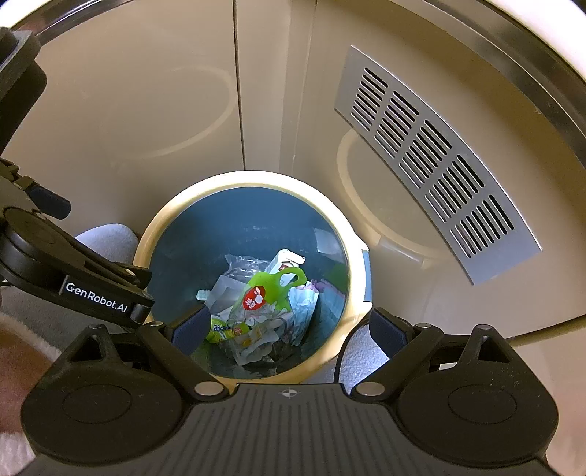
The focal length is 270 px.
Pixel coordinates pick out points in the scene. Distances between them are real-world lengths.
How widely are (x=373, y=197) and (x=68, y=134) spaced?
1.142 ft

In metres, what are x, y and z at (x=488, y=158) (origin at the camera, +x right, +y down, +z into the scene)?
(0.136, -0.059, 0.145)

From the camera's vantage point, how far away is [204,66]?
244mm

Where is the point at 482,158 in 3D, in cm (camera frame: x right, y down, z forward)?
(13.4, -6.0, 14.9)

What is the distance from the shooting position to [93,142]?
23.6cm

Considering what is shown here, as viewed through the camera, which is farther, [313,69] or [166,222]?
[166,222]

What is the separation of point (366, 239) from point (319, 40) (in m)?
0.246

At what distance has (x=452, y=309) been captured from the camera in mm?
241

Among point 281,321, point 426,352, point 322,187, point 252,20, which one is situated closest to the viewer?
point 426,352

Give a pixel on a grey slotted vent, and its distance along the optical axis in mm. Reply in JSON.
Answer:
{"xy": [435, 164], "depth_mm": 194}

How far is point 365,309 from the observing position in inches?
11.15

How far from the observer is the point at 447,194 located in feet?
0.634

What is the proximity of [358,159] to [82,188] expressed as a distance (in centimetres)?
34.2

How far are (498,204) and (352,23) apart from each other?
7.56 inches

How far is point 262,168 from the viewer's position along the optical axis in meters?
0.465

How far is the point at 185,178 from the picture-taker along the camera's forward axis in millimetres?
382

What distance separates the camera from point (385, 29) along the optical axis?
0.515ft

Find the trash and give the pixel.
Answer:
[264,311]

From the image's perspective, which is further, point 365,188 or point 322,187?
point 322,187
